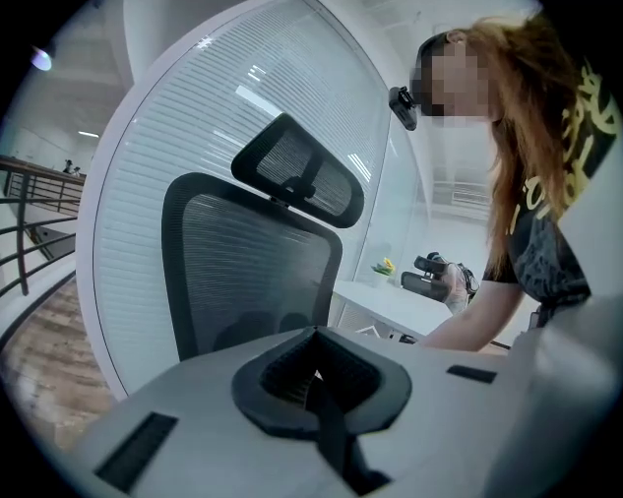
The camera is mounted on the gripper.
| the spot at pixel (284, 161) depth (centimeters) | 27.5 |
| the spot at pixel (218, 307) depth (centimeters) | 26.9 |
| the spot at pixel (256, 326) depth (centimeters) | 32.2 |
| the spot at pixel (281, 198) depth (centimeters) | 32.8 |
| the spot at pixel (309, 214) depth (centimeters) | 39.3 |
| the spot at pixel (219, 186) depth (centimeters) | 26.3 |
